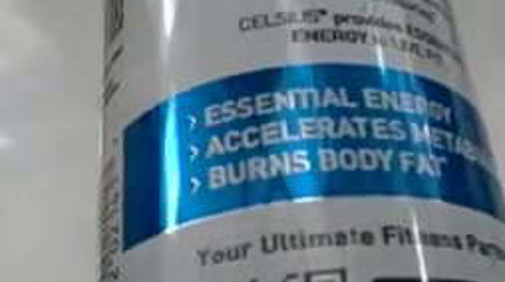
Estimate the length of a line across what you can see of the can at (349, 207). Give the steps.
Real size ≈ 4.8 cm
Edge pixels: (102, 231), (502, 193)
Apparent size = √((502 - 102)² + (231 - 193)²) = 402 px
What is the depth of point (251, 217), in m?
0.07
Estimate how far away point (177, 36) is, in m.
0.08
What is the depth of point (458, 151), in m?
0.07
